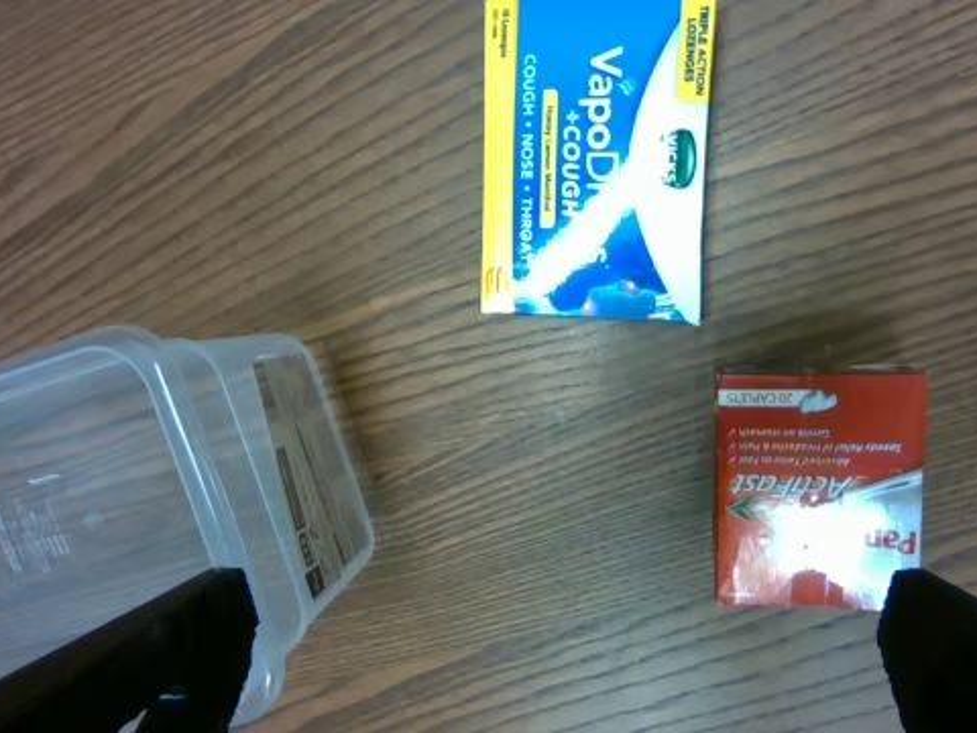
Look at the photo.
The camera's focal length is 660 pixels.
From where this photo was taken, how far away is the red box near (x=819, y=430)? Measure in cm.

approximately 22.8 cm

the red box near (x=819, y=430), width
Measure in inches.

approximately 2.7 in

